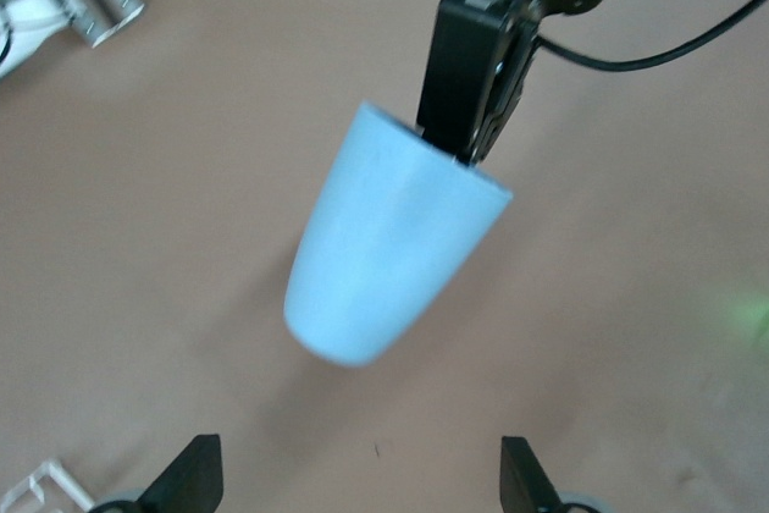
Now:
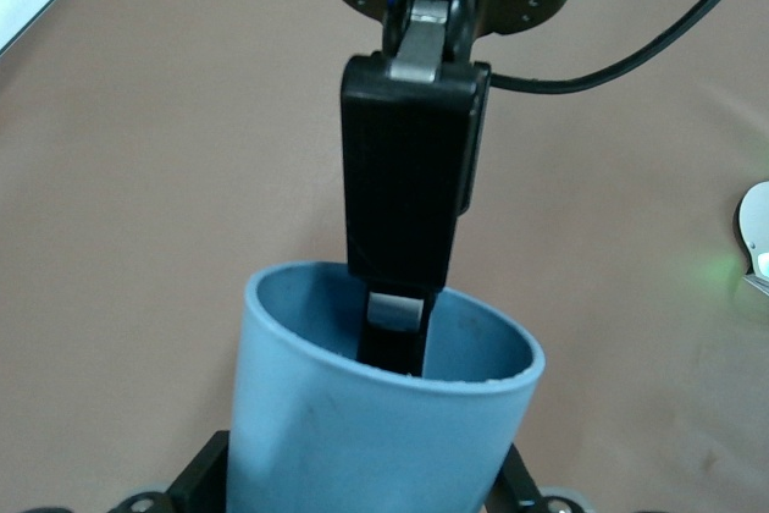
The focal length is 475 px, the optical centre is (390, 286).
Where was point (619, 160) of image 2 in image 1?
[685, 181]
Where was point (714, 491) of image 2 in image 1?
[682, 505]
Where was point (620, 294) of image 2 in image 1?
[648, 304]
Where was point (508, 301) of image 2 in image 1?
[541, 280]
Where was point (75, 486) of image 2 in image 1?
[143, 326]
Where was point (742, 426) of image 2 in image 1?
[729, 457]
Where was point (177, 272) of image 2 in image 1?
[264, 177]
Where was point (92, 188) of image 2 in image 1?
[213, 88]
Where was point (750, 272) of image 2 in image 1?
out of view
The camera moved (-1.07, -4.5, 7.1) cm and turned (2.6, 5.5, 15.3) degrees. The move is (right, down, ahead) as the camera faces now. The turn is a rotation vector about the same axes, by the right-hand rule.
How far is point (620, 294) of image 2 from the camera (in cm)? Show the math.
Match in image 1: (648, 304)
Lens distortion: small
Without the rotation = (648, 304) rotated by (-2.6, -5.5, -15.3) degrees = (591, 264)
Shift in y = 264 - 294 = -30 px
Pixels from centre = 264 - 286 = -22 px
Depth = (focal length · move down - pixels from centre · move ahead) / shift = (475 · (-4.5) - (-22) · 7.1) / (-30) = (-2137.5 - (-156.2)) / (-30) = -1981.3 / (-30) = 66.0 cm
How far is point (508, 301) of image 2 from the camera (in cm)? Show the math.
Match in image 1: (541, 280)
Lens distortion: small
Without the rotation = (541, 280) rotated by (-2.6, -5.5, -15.3) degrees = (489, 269)
Shift in y = 269 - 301 = -32 px
Pixels from centre = 269 - 286 = -17 px
Depth = (focal length · move down - pixels from centre · move ahead) / shift = (475 · (-4.5) - (-17) · 7.1) / (-32) = (-2137.5 - (-120.7)) / (-32) = -2016.8 / (-32) = 63.0 cm
